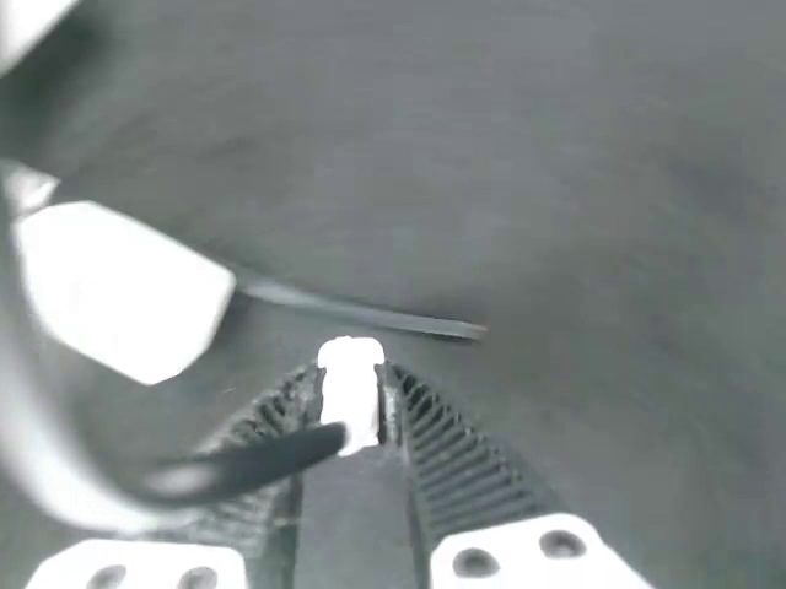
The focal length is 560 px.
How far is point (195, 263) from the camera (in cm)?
14.5
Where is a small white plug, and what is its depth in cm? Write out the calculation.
Location: (349, 362)
Edges: (322, 396), (378, 396)
Size in the image = 378 - 322 = 56 px
Real size ~ 1.2 cm
Distance from the camera = focal length * real size / size in the image = 560 * 1.2 / 56 = 12.0 cm
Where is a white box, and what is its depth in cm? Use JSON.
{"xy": [116, 288], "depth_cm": 14.2}
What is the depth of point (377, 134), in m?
0.169
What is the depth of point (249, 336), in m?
0.169
